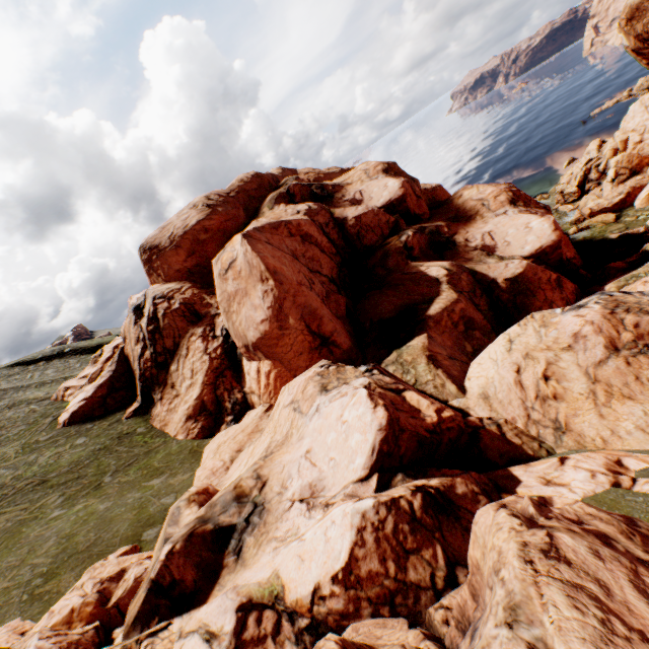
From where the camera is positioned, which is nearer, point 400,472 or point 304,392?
point 400,472

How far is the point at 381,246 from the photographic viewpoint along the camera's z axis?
3209 centimetres

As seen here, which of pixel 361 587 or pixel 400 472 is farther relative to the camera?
pixel 400 472

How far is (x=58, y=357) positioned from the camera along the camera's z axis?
63562mm

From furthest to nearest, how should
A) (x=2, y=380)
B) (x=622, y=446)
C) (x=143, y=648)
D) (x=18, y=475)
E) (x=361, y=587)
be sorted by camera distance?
1. (x=2, y=380)
2. (x=18, y=475)
3. (x=622, y=446)
4. (x=143, y=648)
5. (x=361, y=587)

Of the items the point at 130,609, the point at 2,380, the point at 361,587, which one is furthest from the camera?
the point at 2,380

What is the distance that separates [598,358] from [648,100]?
53911 millimetres

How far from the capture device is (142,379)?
31.9 metres

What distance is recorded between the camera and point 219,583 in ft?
33.0

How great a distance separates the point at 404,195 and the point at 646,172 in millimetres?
35294

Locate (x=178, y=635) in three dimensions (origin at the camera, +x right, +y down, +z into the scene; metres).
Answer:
(-3.82, 8.16, 8.52)

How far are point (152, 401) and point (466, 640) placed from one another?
35.2 metres

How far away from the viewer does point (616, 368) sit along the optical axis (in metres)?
12.2

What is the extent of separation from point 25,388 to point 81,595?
138 feet

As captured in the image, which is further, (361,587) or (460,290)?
(460,290)

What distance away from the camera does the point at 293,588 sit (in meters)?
8.15

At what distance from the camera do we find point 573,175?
55188mm

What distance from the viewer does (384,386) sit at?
561 inches

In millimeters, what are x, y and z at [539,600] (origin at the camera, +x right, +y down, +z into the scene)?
(1555, 1994, 2342)

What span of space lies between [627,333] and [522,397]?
14.6 feet

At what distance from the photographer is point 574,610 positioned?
86.0 inches

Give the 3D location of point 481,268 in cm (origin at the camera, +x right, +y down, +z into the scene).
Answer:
(1355, -487, 2806)

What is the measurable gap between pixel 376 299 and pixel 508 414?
1492 centimetres
